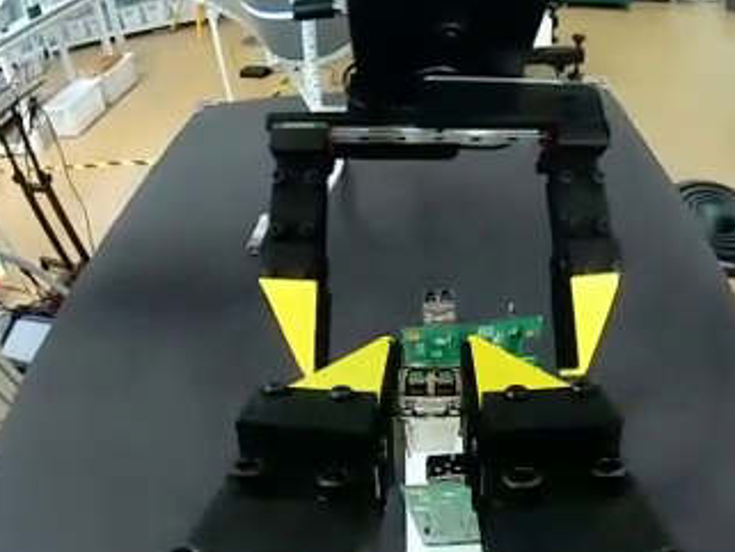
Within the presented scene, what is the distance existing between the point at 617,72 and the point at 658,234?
7.619ft

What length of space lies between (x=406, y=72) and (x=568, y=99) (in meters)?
0.06

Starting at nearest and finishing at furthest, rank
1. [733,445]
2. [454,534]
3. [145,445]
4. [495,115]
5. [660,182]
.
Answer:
1. [495,115]
2. [454,534]
3. [733,445]
4. [145,445]
5. [660,182]

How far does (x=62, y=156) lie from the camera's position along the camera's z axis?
7.565 ft

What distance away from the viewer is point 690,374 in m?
0.31

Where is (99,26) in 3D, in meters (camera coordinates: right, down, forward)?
(-2.687, -2.150, 3.667)

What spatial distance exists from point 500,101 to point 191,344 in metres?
0.36

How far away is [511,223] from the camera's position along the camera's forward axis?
0.47m

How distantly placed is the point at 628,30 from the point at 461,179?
301.0 centimetres

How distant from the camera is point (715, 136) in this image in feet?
5.50

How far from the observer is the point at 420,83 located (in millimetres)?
157

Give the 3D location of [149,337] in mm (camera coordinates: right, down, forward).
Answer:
(-208, 67, 430)

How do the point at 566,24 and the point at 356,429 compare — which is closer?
the point at 356,429

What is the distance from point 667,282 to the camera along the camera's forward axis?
0.38 m

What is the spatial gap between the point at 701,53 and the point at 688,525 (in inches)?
123.10

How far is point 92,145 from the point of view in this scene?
8.213 feet

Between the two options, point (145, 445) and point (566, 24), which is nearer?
point (145, 445)

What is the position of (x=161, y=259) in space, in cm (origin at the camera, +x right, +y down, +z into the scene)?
(-23.0, -0.8, 50.8)

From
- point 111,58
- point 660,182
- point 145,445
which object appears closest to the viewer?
point 145,445

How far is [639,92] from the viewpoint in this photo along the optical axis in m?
2.01

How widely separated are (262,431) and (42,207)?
2500 millimetres

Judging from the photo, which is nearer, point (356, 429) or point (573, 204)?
point (356, 429)

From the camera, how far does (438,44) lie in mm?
145
